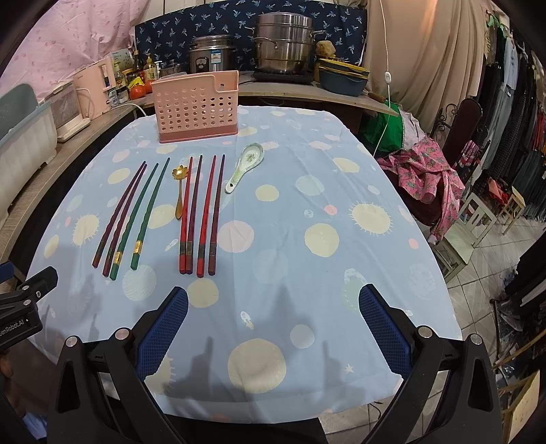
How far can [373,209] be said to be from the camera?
30.4 centimetres

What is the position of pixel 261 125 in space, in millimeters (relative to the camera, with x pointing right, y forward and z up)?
(-31, 479, 257)

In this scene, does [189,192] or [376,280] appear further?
[189,192]

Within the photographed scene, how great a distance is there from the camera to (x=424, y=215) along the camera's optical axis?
0.780 m

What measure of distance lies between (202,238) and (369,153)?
413 mm

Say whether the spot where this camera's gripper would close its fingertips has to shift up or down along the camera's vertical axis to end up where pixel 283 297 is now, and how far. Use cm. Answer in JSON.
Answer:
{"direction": "down", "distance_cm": 3.3}

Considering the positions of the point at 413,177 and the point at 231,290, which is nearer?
the point at 231,290

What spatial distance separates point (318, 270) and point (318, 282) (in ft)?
0.048

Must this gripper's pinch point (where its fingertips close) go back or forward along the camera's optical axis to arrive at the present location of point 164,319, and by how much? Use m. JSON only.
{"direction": "back", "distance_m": 0.048}

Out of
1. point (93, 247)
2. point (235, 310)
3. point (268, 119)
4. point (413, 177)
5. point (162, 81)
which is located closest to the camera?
point (235, 310)

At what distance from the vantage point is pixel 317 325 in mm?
191

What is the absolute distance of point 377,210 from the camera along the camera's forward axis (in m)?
0.304

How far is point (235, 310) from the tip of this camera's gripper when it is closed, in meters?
0.089

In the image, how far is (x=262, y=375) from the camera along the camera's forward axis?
0.516 feet

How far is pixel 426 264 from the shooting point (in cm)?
24.6

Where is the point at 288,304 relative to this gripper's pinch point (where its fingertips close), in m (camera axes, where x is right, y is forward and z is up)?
(0.013, 0.075, -0.039)

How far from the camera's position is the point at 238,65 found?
40.29 inches

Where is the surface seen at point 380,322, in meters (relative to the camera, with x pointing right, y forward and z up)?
(0.049, 0.082, -0.042)

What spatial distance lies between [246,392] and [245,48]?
4.857 ft

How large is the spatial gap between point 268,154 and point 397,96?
4.107 feet

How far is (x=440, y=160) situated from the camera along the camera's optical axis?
0.782m

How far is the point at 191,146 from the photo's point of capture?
1.285 feet

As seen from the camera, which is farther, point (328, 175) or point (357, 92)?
point (357, 92)

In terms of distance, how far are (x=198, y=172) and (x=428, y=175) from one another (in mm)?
989

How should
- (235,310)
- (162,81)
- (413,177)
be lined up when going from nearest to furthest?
(235,310) < (162,81) < (413,177)

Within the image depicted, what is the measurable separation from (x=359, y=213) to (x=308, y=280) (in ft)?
0.462

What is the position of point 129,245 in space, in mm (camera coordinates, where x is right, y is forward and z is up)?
(-192, 233, -20)
